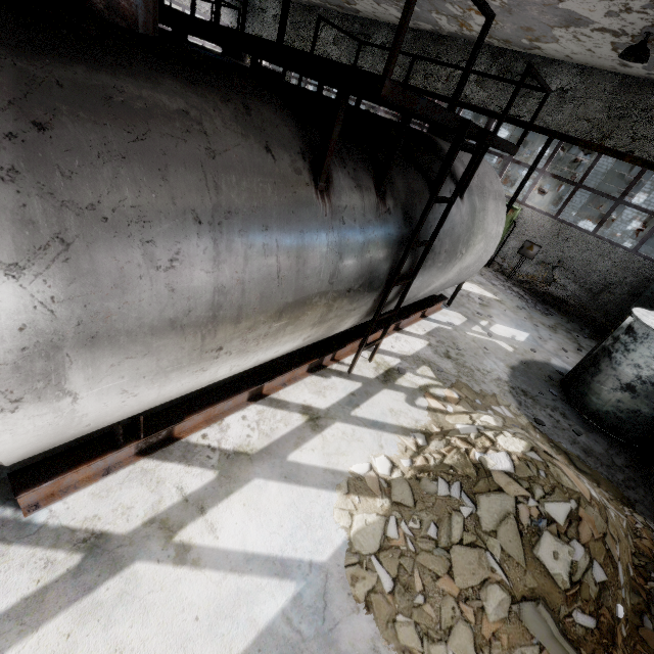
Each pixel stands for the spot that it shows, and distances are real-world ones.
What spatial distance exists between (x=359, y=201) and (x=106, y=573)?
4.24m

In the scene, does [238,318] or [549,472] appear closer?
[238,318]

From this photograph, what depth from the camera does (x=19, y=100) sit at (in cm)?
166

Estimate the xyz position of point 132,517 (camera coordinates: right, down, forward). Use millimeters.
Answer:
(-1905, 1865, 3199)

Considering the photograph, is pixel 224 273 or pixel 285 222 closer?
pixel 224 273

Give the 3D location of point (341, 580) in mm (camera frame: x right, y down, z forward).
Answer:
(150, 2569, 3309)

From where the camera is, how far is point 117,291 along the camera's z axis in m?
2.03

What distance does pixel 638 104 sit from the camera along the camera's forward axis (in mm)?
10023

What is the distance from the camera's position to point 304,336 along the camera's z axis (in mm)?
4016

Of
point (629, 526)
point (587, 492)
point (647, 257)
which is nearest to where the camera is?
point (587, 492)

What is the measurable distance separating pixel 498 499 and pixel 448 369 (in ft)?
10.6

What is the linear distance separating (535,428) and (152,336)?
265 inches

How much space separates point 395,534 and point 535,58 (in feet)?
50.4

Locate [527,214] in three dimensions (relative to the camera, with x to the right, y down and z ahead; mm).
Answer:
(7748, -4357, 12617)

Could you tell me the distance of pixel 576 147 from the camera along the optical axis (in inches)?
1638

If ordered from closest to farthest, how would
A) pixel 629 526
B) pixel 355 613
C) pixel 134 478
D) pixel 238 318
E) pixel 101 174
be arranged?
1. pixel 101 174
2. pixel 238 318
3. pixel 355 613
4. pixel 134 478
5. pixel 629 526

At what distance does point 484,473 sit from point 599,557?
1.38 meters

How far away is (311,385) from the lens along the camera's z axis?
5.33 metres

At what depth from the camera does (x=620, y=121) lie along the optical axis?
1035 centimetres

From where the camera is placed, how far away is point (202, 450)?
3.94m

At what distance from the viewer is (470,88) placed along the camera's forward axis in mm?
12844

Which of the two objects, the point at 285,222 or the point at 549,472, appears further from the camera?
the point at 549,472

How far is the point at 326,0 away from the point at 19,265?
758 inches
